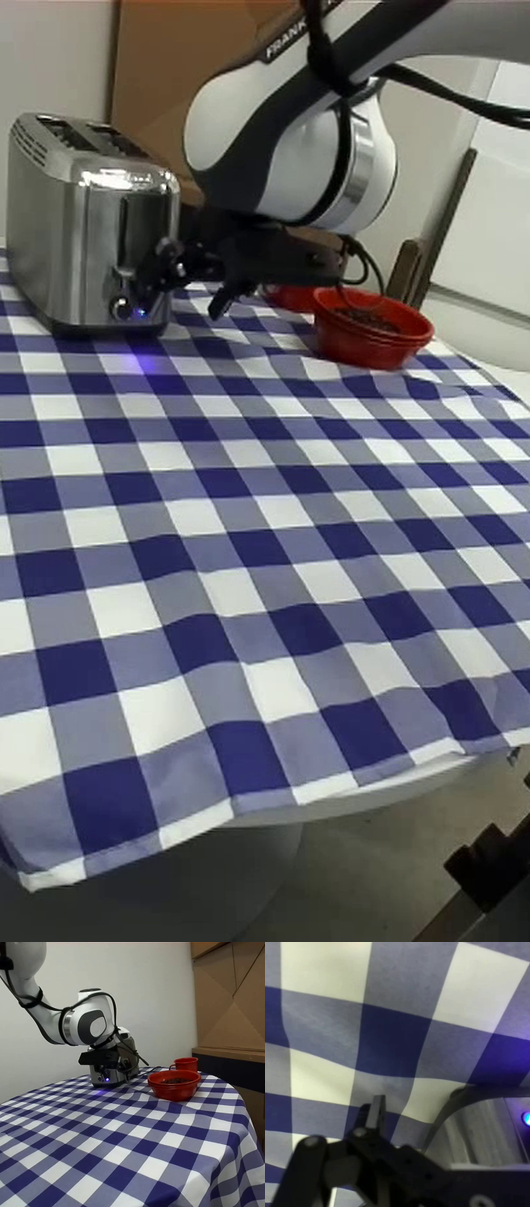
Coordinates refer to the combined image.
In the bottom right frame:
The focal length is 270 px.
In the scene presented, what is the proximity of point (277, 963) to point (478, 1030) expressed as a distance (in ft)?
0.380

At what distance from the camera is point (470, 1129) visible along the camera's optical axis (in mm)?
157

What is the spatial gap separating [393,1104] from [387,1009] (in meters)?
0.077

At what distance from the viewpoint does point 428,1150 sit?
0.656 ft

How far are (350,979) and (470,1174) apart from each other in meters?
0.109

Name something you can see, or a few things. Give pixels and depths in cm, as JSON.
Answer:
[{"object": "small blue light", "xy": [529, 1119], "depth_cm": 15.3}]

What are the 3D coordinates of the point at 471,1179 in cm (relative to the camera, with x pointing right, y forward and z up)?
(2.4, 8.5, -3.4)

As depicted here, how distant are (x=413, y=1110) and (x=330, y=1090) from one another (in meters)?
0.064

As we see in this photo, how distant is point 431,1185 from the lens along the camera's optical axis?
8.1 centimetres

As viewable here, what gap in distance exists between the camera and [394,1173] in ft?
0.291

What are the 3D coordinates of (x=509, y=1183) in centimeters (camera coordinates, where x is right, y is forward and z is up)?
(3.7, 8.9, -3.7)

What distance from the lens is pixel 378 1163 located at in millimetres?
96

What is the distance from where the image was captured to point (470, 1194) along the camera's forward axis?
7.4 cm

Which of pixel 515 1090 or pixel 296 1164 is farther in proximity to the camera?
pixel 515 1090

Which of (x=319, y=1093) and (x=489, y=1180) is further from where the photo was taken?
(x=319, y=1093)

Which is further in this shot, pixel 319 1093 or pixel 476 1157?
pixel 319 1093

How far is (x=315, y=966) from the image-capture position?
13.6 cm

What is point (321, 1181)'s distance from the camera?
91 mm
